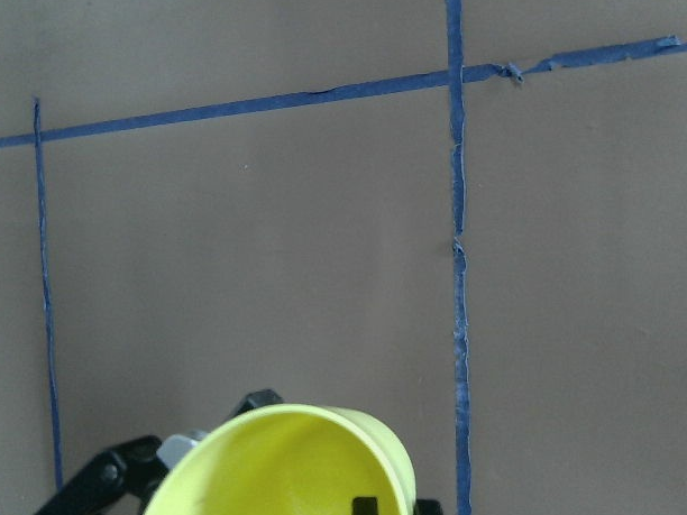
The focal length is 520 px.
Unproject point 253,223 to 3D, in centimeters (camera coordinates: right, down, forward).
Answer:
(-7.1, -2.7, 40.9)

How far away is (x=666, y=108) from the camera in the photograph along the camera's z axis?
29.5cm

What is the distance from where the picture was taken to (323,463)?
21.4cm

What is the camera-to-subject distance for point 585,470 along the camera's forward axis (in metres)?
0.33

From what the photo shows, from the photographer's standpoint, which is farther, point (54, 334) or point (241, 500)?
point (54, 334)

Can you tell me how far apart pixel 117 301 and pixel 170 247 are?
0.262 feet

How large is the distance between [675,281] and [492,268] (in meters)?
0.10

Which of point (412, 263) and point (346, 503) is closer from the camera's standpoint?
point (346, 503)

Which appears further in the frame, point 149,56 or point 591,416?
point 149,56

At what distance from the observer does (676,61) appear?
29.1 centimetres

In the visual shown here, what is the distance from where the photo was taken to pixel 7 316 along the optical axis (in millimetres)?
533

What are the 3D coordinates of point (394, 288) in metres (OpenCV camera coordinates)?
(0.036, 0.022, 0.367)

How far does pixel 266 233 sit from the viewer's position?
405mm

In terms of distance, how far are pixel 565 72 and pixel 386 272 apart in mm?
171

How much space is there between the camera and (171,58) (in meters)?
0.43

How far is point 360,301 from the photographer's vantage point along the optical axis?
1.240ft

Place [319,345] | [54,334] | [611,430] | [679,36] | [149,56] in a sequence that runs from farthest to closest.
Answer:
[54,334]
[149,56]
[319,345]
[611,430]
[679,36]

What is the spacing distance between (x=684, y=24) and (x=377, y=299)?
248mm

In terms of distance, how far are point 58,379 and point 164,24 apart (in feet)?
1.14

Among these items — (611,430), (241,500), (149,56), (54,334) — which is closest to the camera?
(241,500)

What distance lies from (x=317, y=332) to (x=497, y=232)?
0.15 metres

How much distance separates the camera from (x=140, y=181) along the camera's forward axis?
45.1 centimetres

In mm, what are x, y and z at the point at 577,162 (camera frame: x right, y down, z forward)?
(143, -58, 315)
